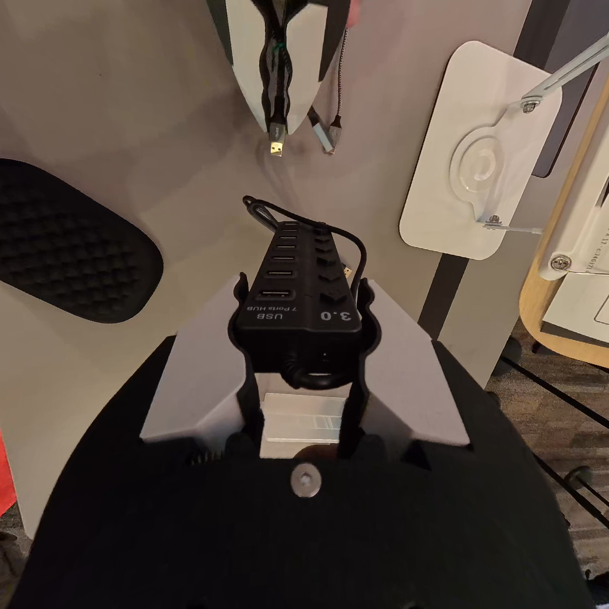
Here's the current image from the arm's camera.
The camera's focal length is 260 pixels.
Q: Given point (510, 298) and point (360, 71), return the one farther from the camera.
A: point (510, 298)
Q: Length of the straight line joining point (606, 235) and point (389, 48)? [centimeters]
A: 27.6
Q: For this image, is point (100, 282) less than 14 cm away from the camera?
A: No
